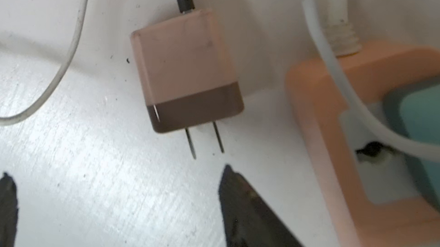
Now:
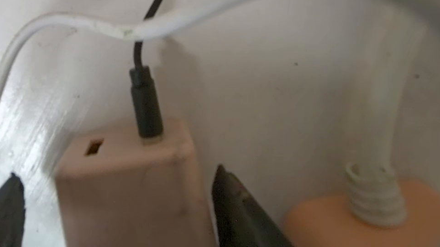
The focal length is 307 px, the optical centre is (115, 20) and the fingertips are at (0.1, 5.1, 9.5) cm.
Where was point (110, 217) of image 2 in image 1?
[165, 53]
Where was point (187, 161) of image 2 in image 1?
[209, 14]
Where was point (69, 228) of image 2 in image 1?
[140, 64]
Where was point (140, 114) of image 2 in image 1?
out of view
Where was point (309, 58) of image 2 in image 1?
out of view
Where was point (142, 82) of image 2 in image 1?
out of view
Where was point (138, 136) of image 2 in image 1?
[179, 13]
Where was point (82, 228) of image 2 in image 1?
[149, 62]
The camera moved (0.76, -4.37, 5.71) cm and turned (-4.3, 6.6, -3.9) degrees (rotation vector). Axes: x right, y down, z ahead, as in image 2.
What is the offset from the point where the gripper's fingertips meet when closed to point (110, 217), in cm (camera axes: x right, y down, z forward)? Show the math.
In image 1: (165, 53)
Lens distortion: small
Corrected for the turn = (165, 53) rotated by (4.3, -6.6, 3.9) degrees = (128, 32)
Shift in y = 32 - 217 = -185 px
Pixels from centre = 32 - 20 = 12 px
Depth = (focal length * move down - pixels from centre * move ahead) / shift = (307 * (-4.37) - 12 * 5.71) / (-185) = (-1341.59 - 68.52) / (-185) = -1410.11 / (-185) = 7.6 cm
Right of the camera ≈ -0.1 cm
Down from the camera ≈ 4.6 cm
From the fingertips = (right, down, depth) - fingertips = (-0.1, 4.6, 7.6) - (0.1, 5.1, 9.5) = (-0.2, -0.5, -1.9) cm
Between the fingers? maybe
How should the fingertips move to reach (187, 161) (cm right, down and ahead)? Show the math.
In image 1: (209, 14)
Lens distortion: small
Corrected for the turn = (209, 14) rotated by (4.3, -6.6, 3.9) degrees = (173, -4)
Shift in y = -4 - 161 = -165 px
Pixels from centre = -4 - 20 = -24 px
Depth = (focal length * move down - pixels from centre * move ahead) / shift = (307 * (-4.37) - (-24) * 5.71) / (-165) = (-1341.59 - (-137.04)) / (-165) = -1204.55 / (-165) = 7.3 cm
Right of the camera ≈ 1.7 cm
Down from the camera ≈ 3.1 cm
From the fingertips = (right, down, depth) - fingertips = (1.7, 3.1, 7.3) - (0.1, 5.1, 9.5) = (1.6, -2.0, -2.2) cm
Between the fingers? no
